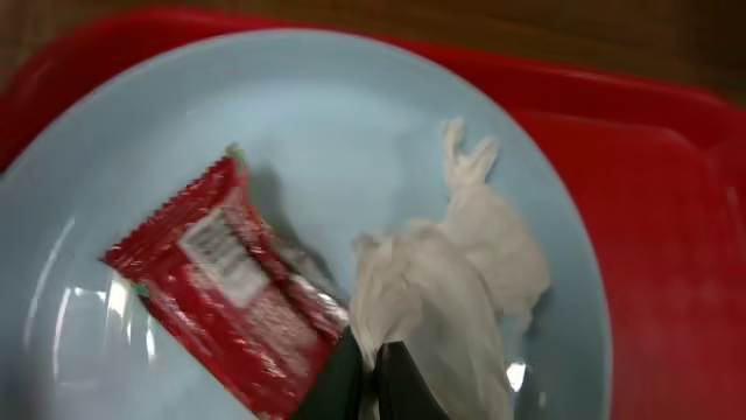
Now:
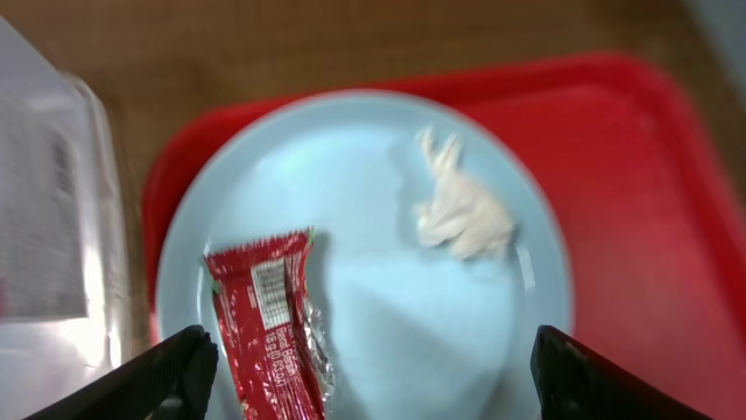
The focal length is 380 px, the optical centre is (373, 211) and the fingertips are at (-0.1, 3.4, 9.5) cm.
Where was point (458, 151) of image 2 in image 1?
[490, 161]
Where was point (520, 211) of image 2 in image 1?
[557, 267]
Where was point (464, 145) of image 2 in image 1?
[498, 157]
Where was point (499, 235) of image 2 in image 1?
[528, 293]
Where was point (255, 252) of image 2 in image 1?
[174, 218]
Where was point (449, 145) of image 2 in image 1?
[481, 149]
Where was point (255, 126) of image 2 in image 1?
[215, 41]
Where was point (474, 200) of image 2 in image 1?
[505, 234]
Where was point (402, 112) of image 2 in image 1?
[431, 85]
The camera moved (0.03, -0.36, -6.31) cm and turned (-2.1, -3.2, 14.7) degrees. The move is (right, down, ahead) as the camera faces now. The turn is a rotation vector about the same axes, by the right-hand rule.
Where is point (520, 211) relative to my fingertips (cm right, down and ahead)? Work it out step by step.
Same point in image 1: (557, 267)
Lens distortion: small
With the camera's turn undone = (557, 267) rotated by (2.1, 3.2, -14.7) degrees = (590, 202)
Shift in x = 590 − 520 = 70 px
Pixels from centre = 590 − 373 = 217 px
Depth = (focal length × move right − pixels from centre × move ahead) ÷ shift = (380 × 0.03 − 217 × (-6.31)) ÷ 70 = (11.4 − (-1369.27)) ÷ 70 = 1380.67 ÷ 70 = 19.7 cm
Right of the camera = (x − centre x) × depth ÷ focal length = (520 − 373) × 19.7 ÷ 380 = 7.6 cm
Down from the camera = (y − centre y) × depth ÷ focal length = (211 − 211) × 19.7 ÷ 380 = 0.0 cm
Offset = (right, down, depth) − fingertips = (7.6, 0.0, 19.7) − (-0.1, 3.4, 9.5) = (7.7, -3.4, 10.2) cm
Would the fingertips close on that exact spot? no
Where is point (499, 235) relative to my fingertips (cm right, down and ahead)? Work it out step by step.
Same point in image 1: (528, 293)
Lens distortion: small
With the camera's turn undone = (528, 293) rotated by (2.1, 3.2, -14.7) degrees = (567, 235)
Shift in x = 567 − 499 = 68 px
Pixels from centre = 567 − 373 = 194 px
Depth = (focal length × move right − pixels from centre × move ahead) ÷ shift = (380 × 0.03 − 194 × (-6.31)) ÷ 68 = (11.4 − (-1224.14)) ÷ 68 = 1235.54 ÷ 68 = 18.2 cm
Right of the camera = (x − centre x) × depth ÷ focal length = (499 − 373) × 18.2 ÷ 380 = 6.0 cm
Down from the camera = (y − centre y) × depth ÷ focal length = (235 − 211) × 18.2 ÷ 380 = 1.1 cm
Offset = (right, down, depth) − fingertips = (6.0, 1.1, 18.2) − (-0.1, 3.4, 9.5) = (6.1, -2.3, 8.7) cm
Would the fingertips close on that exact spot? no
